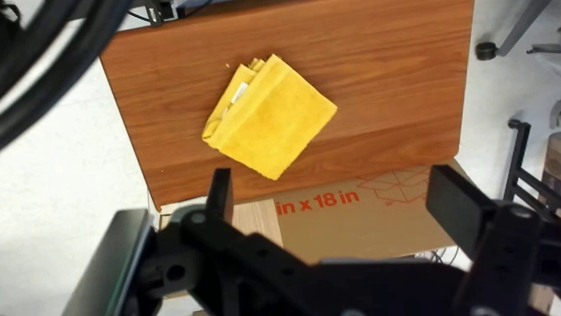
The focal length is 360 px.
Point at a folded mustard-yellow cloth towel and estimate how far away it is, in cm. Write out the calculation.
Pixel: (275, 123)
Endpoints: (230, 157), (300, 75)
Apparent span = sqrt((300 - 230)^2 + (157 - 75)^2) = 108 px
True span: about 18.7 cm
Distance from the camera = focal length * true span / apparent span = 360 * 18.7 / 108 = 62.3 cm
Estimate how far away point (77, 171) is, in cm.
150.7
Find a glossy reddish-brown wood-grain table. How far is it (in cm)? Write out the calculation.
Pixel: (150, 92)
Endpoints: (124, 123), (468, 57)
Apparent span = sqrt((468 - 124)^2 + (123 - 57)^2) = 350 px
True span: about 59.6 cm
Distance from the camera = focal length * true span / apparent span = 360 * 59.6 / 350 = 61.3 cm
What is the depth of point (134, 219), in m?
0.110
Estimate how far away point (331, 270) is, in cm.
9.1
